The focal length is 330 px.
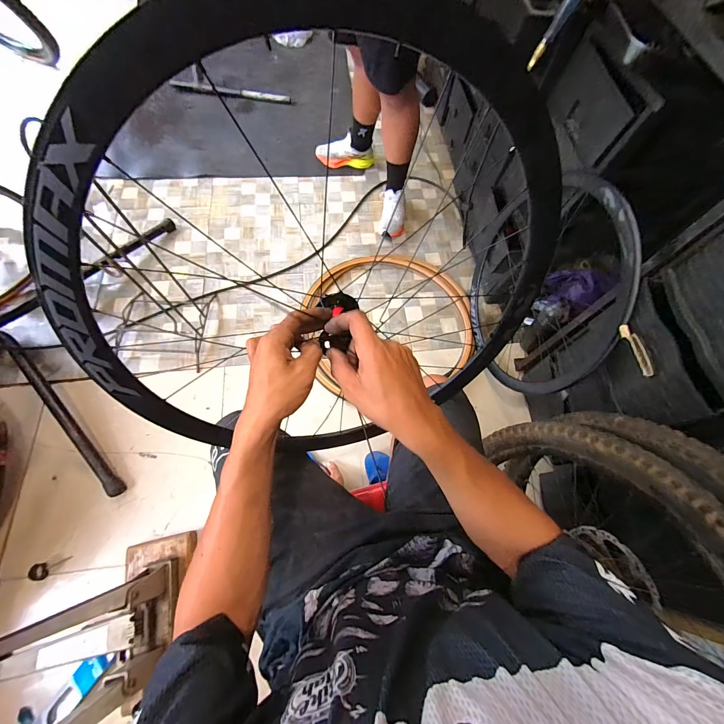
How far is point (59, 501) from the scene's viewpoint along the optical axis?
1.014 metres

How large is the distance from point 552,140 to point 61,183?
47.35 inches

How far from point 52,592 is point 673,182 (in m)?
1.795

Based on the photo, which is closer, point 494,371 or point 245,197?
point 494,371

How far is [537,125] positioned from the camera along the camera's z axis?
3.408 ft

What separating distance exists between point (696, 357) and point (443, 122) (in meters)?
1.715

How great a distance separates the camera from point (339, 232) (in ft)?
4.813

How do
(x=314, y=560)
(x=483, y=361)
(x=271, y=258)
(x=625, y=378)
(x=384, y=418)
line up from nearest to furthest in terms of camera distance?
(x=384, y=418)
(x=314, y=560)
(x=483, y=361)
(x=625, y=378)
(x=271, y=258)

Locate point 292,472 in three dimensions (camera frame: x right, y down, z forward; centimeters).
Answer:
(-13.1, 20.7, 61.9)

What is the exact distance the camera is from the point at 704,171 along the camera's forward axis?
60.9cm

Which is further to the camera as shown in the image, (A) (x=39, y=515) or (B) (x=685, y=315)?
(A) (x=39, y=515)

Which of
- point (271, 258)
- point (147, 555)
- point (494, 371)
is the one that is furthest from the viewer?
point (271, 258)

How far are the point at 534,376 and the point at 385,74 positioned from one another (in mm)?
1070

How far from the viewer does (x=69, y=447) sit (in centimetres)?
103.2

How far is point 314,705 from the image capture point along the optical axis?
22.9 cm

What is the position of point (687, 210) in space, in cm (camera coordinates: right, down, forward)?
(63.7, -29.7, 64.6)

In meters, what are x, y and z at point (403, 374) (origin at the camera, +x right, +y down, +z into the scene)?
(0.041, 0.012, 0.331)

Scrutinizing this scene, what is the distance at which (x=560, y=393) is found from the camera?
3.299ft

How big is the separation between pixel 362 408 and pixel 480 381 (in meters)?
0.984

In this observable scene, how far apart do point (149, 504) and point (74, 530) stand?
0.689 ft

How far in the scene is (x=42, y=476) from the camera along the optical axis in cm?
103.4

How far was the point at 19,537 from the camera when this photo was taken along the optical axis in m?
0.961

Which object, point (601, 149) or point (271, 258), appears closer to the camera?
point (601, 149)
